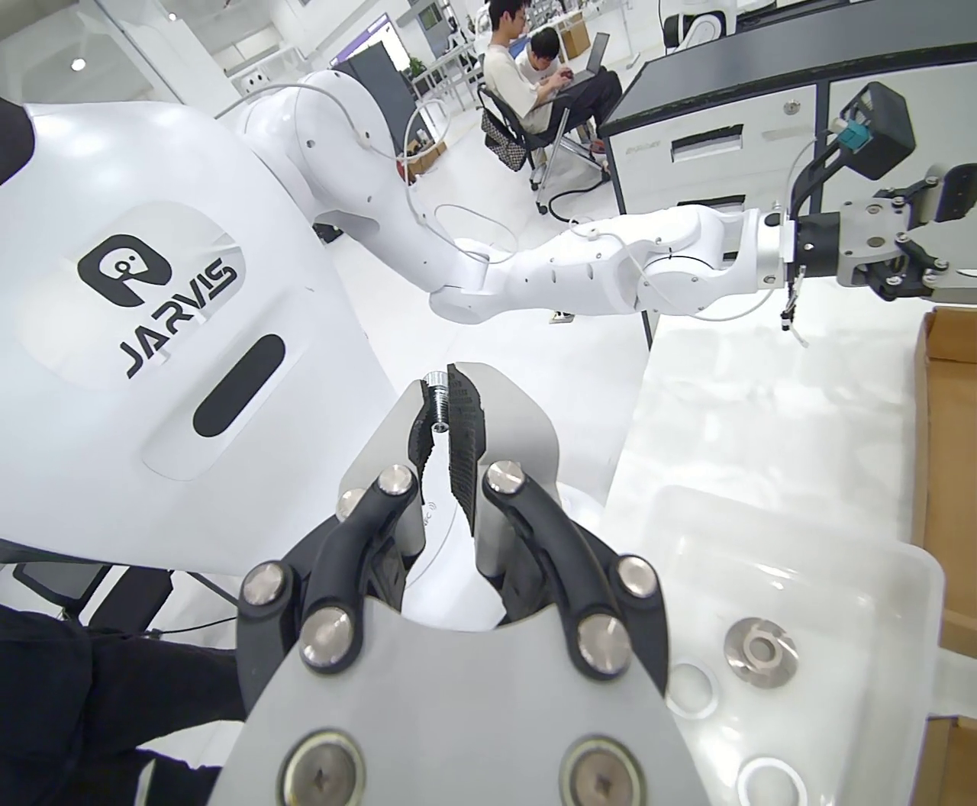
- How far should the jaws open to grab the round metal flange located at [761, 653]? Reply in plain English.
- Width-wise, the round metal flange located at [761, 653] comes in at 0.058 m.
- Which one is farther, camera-wise: the silver screw located at [262, 586] or the round metal flange located at [761, 653]? Reply in plain English.
- Of the silver screw located at [262, 586] and the round metal flange located at [761, 653], the more distant from the viewpoint is the round metal flange.
